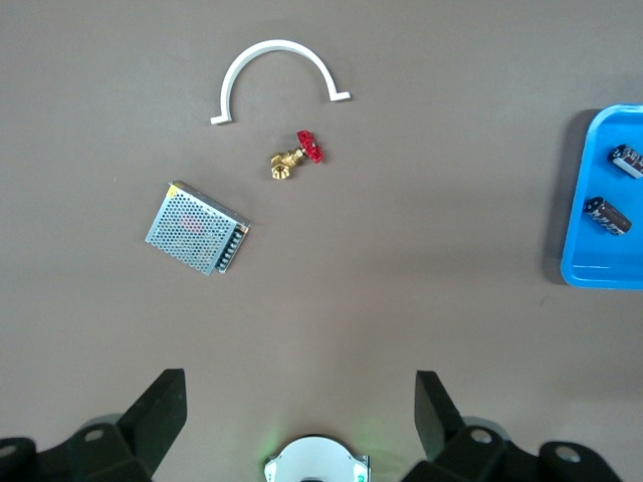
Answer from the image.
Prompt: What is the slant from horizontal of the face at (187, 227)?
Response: 4°

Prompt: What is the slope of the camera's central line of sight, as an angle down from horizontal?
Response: 76°

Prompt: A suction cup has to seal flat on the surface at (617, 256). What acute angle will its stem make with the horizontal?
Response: 89°

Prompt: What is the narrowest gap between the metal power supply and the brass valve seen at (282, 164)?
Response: 7.7 centimeters

